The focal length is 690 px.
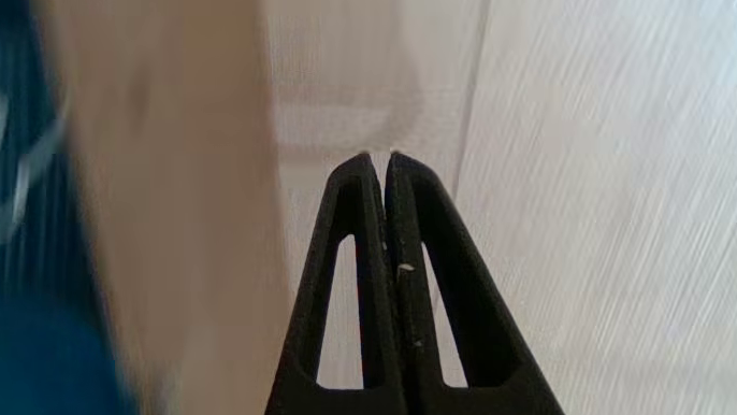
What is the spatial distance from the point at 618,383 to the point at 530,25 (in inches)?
5.95

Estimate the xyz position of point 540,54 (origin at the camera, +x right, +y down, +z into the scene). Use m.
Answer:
(0.057, -0.051, 0.233)

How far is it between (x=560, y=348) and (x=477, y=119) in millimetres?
103

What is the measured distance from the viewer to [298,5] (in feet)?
0.772

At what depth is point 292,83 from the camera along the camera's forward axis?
248 mm

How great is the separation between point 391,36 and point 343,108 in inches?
1.23

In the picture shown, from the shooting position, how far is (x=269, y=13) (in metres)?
0.237

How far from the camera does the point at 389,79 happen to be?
24.3cm

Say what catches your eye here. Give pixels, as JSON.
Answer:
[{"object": "box wall", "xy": [149, 80]}]

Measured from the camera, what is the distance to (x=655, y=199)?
0.250 meters

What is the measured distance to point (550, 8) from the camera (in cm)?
22.6

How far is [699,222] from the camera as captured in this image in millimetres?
252

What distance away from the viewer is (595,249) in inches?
10.30

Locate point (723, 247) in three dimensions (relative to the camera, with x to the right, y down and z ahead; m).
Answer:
(0.126, 0.014, 0.255)

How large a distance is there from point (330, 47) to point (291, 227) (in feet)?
0.241
